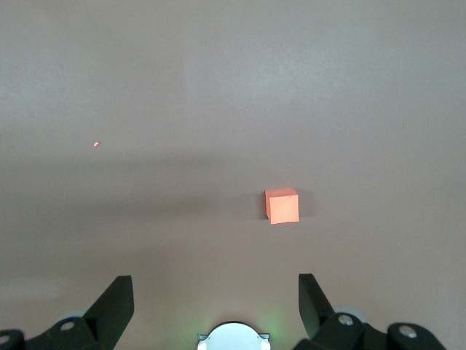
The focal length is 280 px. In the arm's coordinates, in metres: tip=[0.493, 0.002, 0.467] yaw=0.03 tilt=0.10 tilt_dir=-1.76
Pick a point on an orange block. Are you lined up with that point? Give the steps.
Orange block: pixel (282, 205)
Spot straight below the gripper: (232, 156)
Offset right in the picture ~ 0.104 m
Offset up in the picture ~ -0.098 m
Picture right, in the arm's axes = (cos(yaw), sin(yaw)) = (cos(0.03), sin(0.03)) = (1.000, 0.030)
Picture up, in the arm's axes = (-sin(yaw), cos(yaw)) = (-0.030, 1.000)
Move = offset right * picture right + offset up * picture up = 0.104 * (1.000, 0.030) + (-0.098) * (-0.030, 1.000) = (0.107, -0.095) m
Goal = tip + move = (0.493, 0.002) + (0.107, -0.095) = (0.600, -0.093) m
Distance to move = sqrt(0.107**2 + (-0.095)**2) = 0.143 m
Lined up (within 0.02 m)? 0.143 >= 0.02, so no
